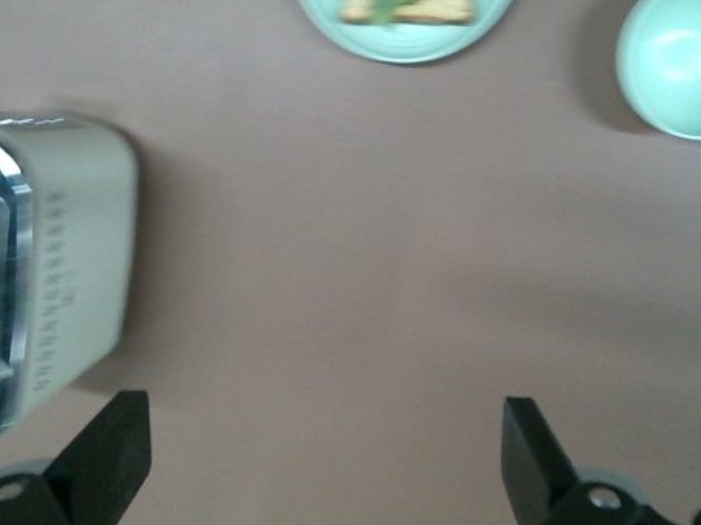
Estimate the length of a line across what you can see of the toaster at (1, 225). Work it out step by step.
True size ≈ 25.0 cm
Edge pixels: (1, 113), (1, 430)
Size in the image = 430 − 113 = 317 px
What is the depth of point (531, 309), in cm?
57.7
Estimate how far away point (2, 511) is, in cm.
10.0
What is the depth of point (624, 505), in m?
0.102
